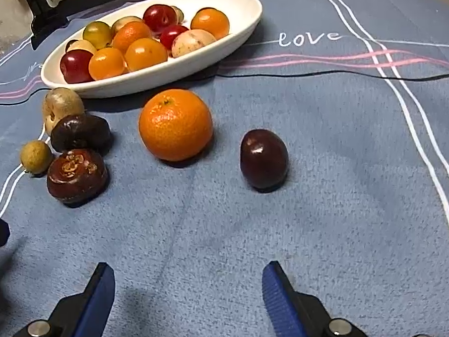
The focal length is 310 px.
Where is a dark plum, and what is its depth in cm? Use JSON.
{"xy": [263, 158], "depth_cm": 15.1}
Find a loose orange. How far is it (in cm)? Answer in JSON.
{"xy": [176, 125], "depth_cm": 17.1}
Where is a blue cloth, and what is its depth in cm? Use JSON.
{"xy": [343, 164], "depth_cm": 15.8}
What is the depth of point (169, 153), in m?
0.180
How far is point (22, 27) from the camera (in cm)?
125.2
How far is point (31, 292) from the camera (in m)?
0.152
